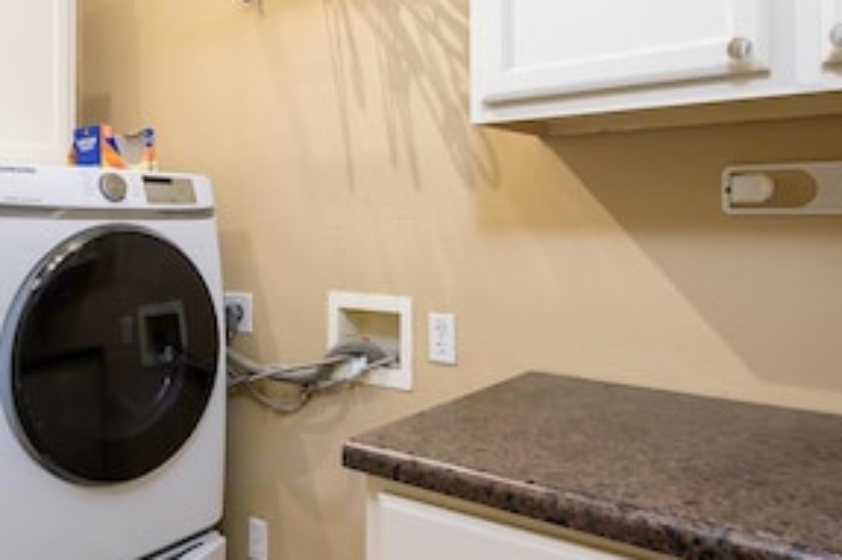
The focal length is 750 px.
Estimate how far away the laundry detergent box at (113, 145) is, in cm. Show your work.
Edge pixels: (70, 146), (157, 150)
Real span ≈ 23.8 cm
Span in the image = sqrt((157 - 70)^2 + (150 - 146)^2) = 87 px
Distance from the camera = focal length * real span / span in the image = 750 * 23.8 / 87 = 205.2 cm
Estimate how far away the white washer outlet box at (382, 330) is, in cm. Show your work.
Edge pixels: (371, 293), (371, 386)
Real span ≈ 23.2 cm
Span in the image = 386 - 293 = 93 px
Distance from the camera = focal length * real span / span in the image = 750 * 23.2 / 93 = 187.1 cm
